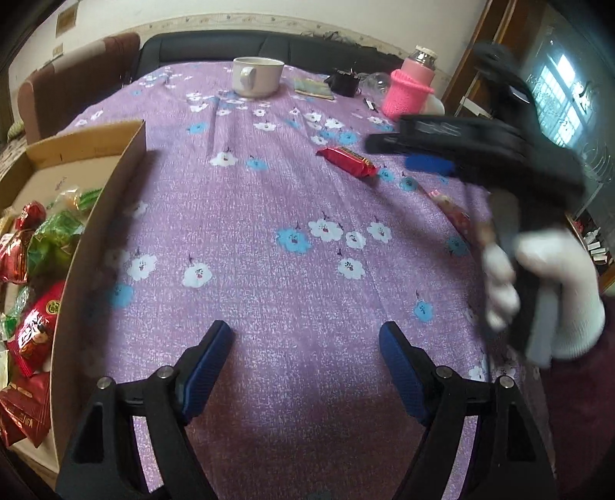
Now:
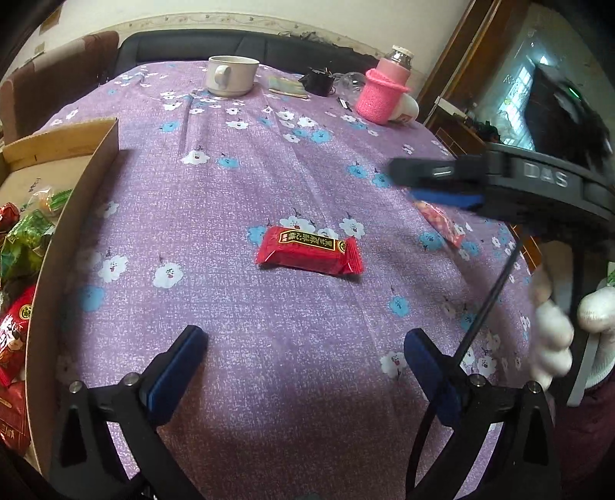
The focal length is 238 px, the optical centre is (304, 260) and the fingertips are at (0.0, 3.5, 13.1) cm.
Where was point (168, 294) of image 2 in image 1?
[197, 293]
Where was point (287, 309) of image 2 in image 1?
[314, 311]
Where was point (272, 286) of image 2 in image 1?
[300, 288]
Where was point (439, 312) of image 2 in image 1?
[462, 318]
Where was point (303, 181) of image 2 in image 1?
[331, 184]
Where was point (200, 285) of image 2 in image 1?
[228, 285]
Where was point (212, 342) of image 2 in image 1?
[239, 342]
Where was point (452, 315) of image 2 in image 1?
[474, 321]
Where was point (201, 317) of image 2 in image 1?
[229, 316]
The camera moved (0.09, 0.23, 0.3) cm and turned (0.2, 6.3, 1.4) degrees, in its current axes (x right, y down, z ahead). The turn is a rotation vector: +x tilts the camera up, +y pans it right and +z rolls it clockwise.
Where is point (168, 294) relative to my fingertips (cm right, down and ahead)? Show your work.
Same point in image 1: (197, 293)
Lens distortion: too large to triangulate
Depth by eye ≈ 11.7 cm
Right of the camera ≈ -7.7 cm
Down from the camera ≈ 1.9 cm
From the fingertips = (right, down, depth) − fingertips = (-7.7, 1.9, 11.7) − (0.0, 3.5, 13.1) = (-7.7, -1.6, -1.4) cm
If I closed now, would that point be between the fingertips? no
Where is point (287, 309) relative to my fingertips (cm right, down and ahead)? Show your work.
Same point in image 1: (314, 311)
Lens distortion: small
With the camera's turn undone = (314, 311) rotated by (-0.2, -6.3, -1.4) degrees = (289, 312)
Shift in y = 312 − 309 = 3 px, too small to triangulate
Depth by eye ≈ 13.6 cm
Right of the camera = (x − centre x) × depth ÷ focal length = (287 − 304) × 13.6 ÷ 238 = -1.0 cm
Down from the camera = (y − centre y) × depth ÷ focal length = (309 − 260) × 13.6 ÷ 238 = 2.8 cm
From the fingertips = (right, down, depth) − fingertips = (-1.0, 2.8, 13.6) − (0.0, 3.5, 13.1) = (-1.0, -0.7, 0.5) cm
If I closed now, would that point be between the fingertips? maybe
